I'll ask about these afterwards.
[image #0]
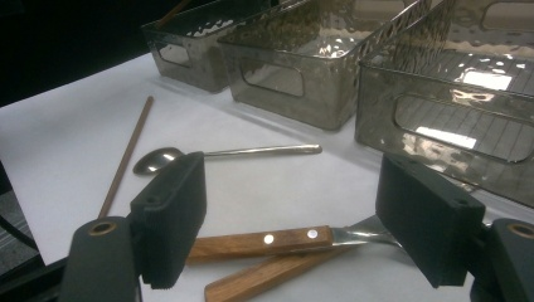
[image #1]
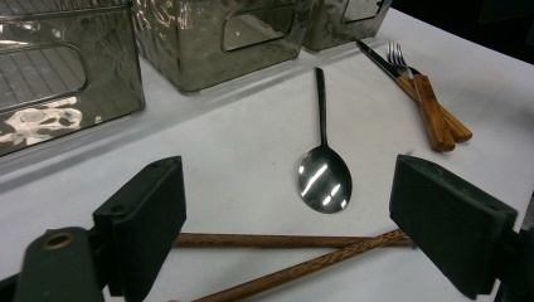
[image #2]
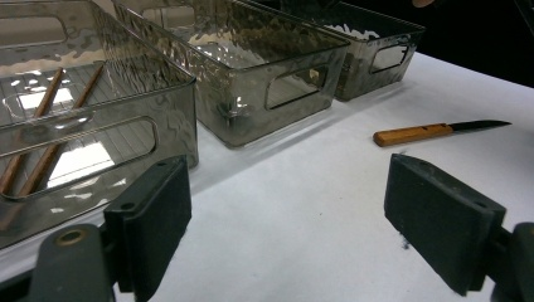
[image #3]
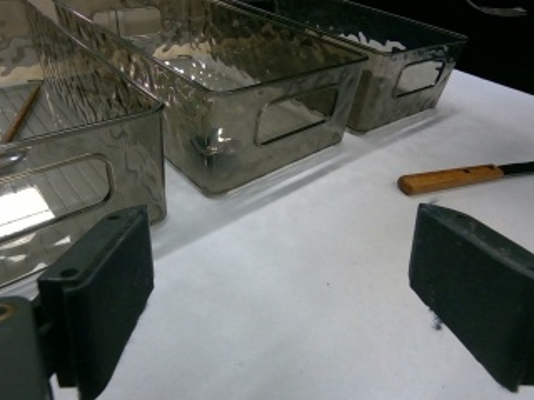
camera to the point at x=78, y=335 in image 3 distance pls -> I'd say 6.3 centimetres.
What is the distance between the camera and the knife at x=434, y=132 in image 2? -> About 29.4 centimetres from the camera.
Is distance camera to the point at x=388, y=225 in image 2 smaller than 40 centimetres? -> yes
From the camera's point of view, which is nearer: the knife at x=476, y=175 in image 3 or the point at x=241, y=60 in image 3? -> The knife at x=476, y=175 in image 3 sits closer.
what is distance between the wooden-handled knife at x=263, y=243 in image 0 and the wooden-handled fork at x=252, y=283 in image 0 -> roughly 2.3 centimetres
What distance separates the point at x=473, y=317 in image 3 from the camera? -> 8.2 centimetres from the camera.
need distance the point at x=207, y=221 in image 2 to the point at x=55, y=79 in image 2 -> Around 27.5 centimetres.
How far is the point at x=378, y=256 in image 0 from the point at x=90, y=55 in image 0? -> I get 63.0 centimetres.
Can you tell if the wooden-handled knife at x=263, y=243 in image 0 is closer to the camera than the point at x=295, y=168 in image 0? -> yes
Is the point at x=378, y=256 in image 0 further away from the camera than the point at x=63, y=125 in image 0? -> no
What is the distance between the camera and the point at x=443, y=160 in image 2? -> Roughly 26.8 centimetres.
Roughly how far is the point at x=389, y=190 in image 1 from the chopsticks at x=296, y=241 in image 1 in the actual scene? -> ~8.6 centimetres
